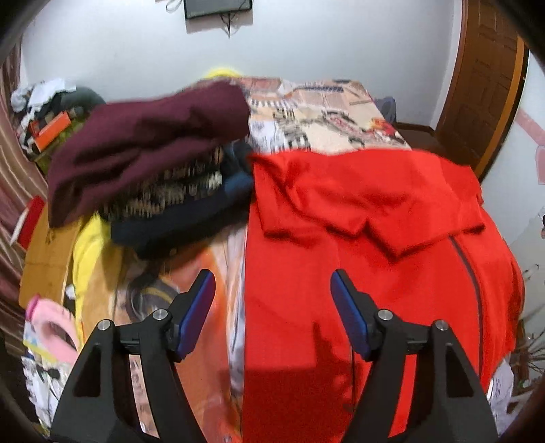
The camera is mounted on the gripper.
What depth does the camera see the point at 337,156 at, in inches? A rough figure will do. approx. 13 inches
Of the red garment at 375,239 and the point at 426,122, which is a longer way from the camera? the point at 426,122
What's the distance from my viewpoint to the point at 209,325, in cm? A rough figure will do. approx. 26 centimetres
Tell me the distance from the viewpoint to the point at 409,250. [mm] approx. 219 millimetres
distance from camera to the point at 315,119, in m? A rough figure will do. approx. 0.56 metres
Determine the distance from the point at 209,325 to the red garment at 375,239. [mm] approx. 260 millimetres
